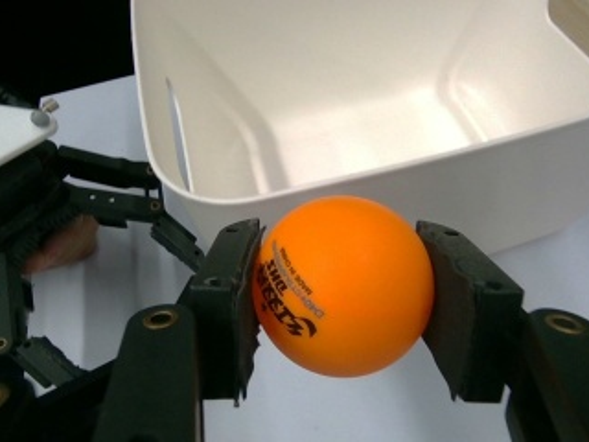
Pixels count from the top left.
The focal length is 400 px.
depth of the surface at (x=297, y=54) (centimetres): 29.2
deeper of the surface at (x=87, y=218) and the surface at (x=291, y=139): surface at (x=291, y=139)
closer to camera (the surface at (x=91, y=280) vs the surface at (x=475, y=194)): surface at (x=475, y=194)
depth reading for the surface at (x=148, y=266) (centimetres): 29.5
